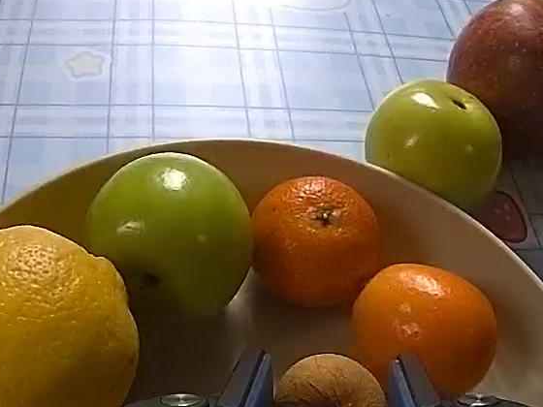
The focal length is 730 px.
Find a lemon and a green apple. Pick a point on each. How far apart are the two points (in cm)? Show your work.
Lemon: pixel (8, 340), depth ~ 13.0 cm
Green apple: pixel (170, 234), depth ~ 16.5 cm
Offset across the image ~ 3.2 cm
Depth offset = 16.5 - 13.0 = 3.5 cm
Straight-line distance = sqrt(offset across the image**2 + depth offset**2) = sqrt(3.2**2 + 3.5**2) = 4.7 cm
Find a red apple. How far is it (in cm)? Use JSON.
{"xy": [528, 74], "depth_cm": 22.9}
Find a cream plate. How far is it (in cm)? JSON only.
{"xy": [439, 209], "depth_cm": 20.7}
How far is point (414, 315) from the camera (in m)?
0.171
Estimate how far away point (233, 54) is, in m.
0.269
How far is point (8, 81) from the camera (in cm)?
23.5
